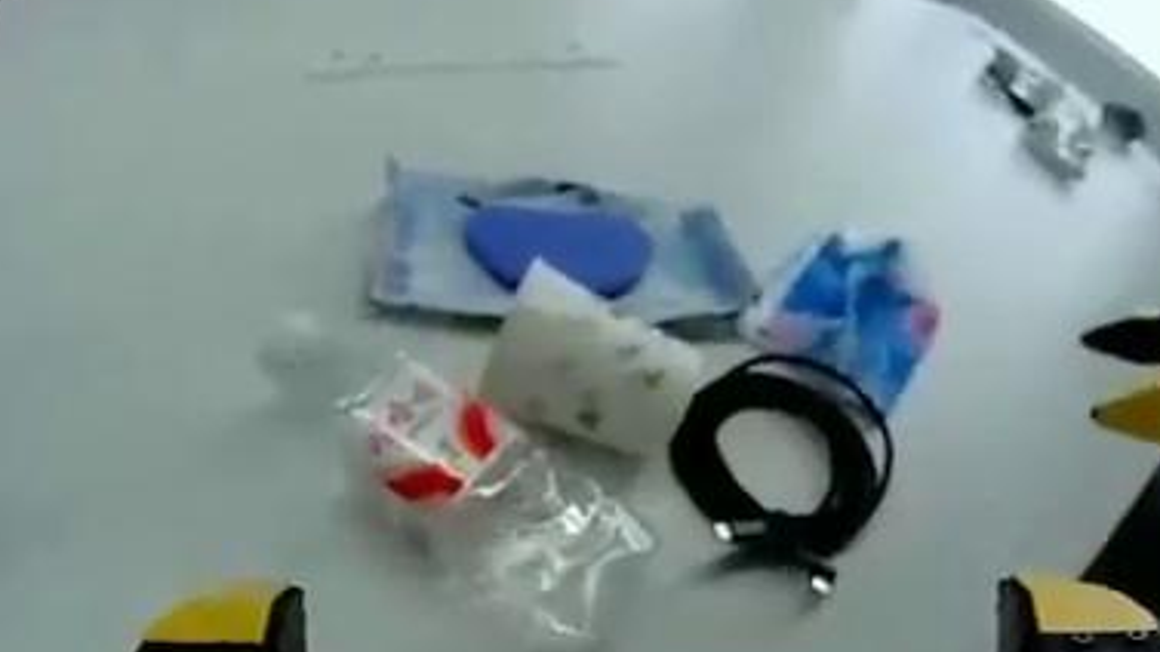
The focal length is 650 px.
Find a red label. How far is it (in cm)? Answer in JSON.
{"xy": [423, 481], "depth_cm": 20.7}
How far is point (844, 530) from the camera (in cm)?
28.3
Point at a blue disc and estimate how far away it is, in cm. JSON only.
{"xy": [552, 241], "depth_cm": 37.3}
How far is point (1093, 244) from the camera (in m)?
0.67
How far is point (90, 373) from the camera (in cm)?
23.7
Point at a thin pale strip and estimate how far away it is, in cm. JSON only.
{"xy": [456, 66], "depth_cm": 52.2}
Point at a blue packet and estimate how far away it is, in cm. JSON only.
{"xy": [850, 312], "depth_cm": 36.0}
